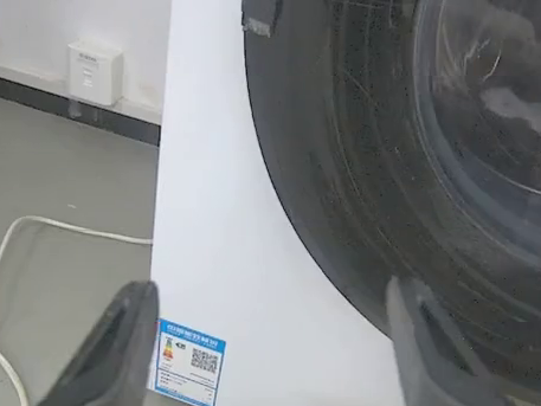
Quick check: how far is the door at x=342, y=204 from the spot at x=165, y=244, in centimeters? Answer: 18.0 cm
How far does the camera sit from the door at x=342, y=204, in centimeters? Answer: 39.3 cm
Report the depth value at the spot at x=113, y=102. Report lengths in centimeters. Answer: 111.5 cm
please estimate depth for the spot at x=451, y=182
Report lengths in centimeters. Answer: 40.8 cm
